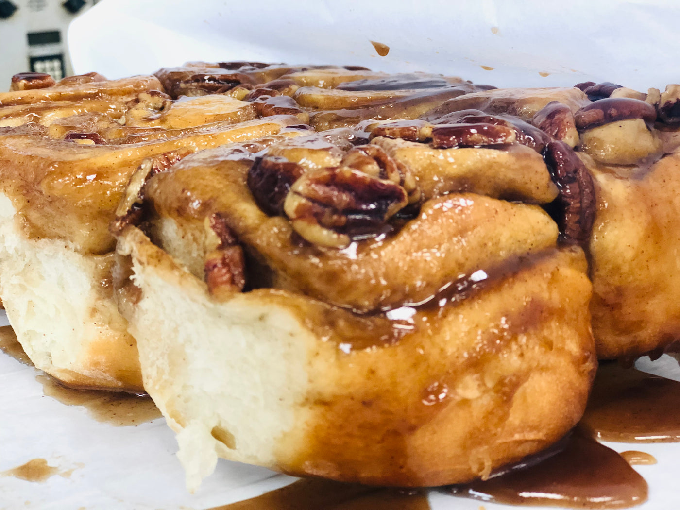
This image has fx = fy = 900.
From where the camera stands, is the surface at (331, 176) or the surface at (37, 271) closer?
The surface at (331, 176)
How far away does the toasted nut seen at (342, 206) sit from the point where this was shot?
Approx. 17.0 centimeters
Need the farther of the surface at (229, 165) and the surface at (53, 304) from the camera.
The surface at (53, 304)
Distance from the surface at (37, 271) to the glazed bread roll seen at (355, 308)?
Approx. 9.0 centimeters
Need depth of the glazed bread roll seen at (355, 308) from the camera.
Approx. 17.5 centimeters
